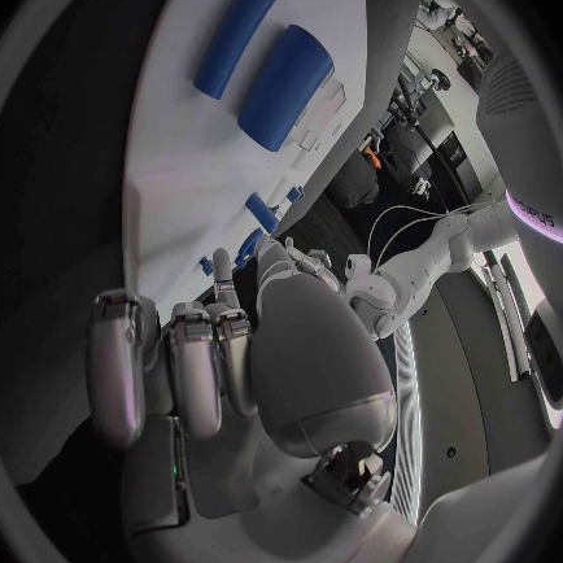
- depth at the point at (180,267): 0.14 metres
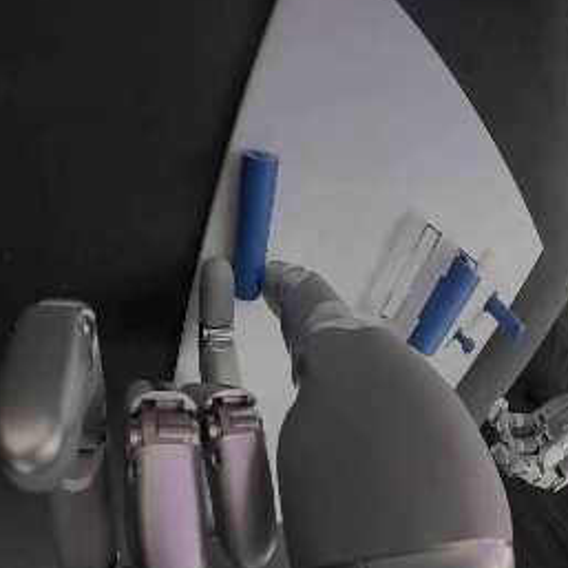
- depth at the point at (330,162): 0.14 metres
